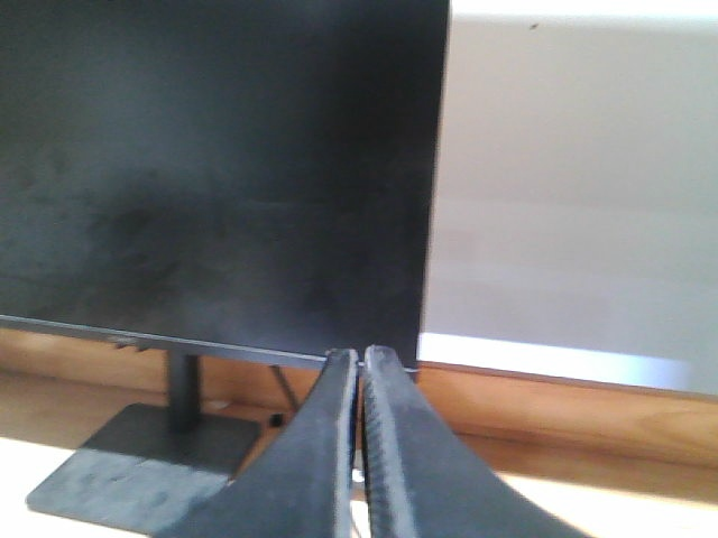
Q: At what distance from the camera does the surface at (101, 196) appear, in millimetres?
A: 488
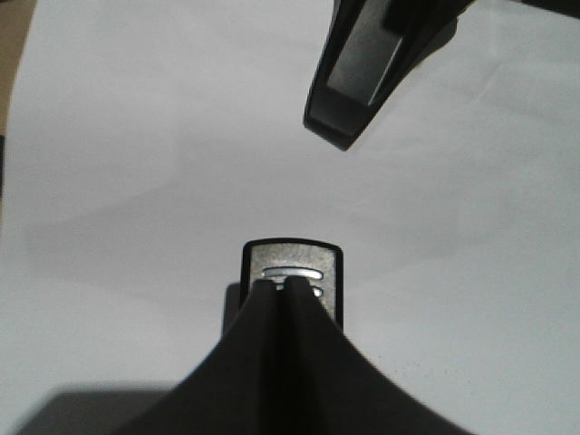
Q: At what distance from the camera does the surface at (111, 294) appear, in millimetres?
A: 206
